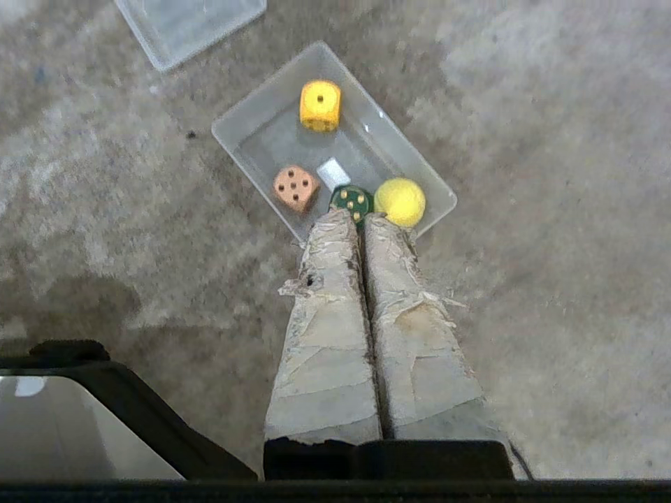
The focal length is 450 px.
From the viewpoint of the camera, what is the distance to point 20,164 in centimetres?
62.6

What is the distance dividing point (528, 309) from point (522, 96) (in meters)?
0.292

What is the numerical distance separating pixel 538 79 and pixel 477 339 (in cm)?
36.9

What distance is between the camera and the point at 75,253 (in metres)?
0.614

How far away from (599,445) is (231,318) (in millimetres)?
512

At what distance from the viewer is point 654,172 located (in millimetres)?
625

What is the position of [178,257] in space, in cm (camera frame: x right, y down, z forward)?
(-21.7, 0.9, 61.2)

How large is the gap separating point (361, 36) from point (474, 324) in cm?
43.0

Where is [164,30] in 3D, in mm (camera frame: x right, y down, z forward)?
(-249, -321, 643)

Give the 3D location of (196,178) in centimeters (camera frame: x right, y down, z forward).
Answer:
(-19.6, -10.2, 62.3)

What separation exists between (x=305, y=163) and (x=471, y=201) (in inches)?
9.14

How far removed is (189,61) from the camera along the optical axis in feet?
2.098

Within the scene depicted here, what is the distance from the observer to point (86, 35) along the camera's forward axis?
64.4 centimetres

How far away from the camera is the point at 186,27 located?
0.643 meters

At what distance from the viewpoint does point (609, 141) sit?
2.060 ft

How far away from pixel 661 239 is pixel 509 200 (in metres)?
0.209

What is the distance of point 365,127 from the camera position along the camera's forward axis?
616 mm

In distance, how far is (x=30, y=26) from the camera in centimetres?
64.7
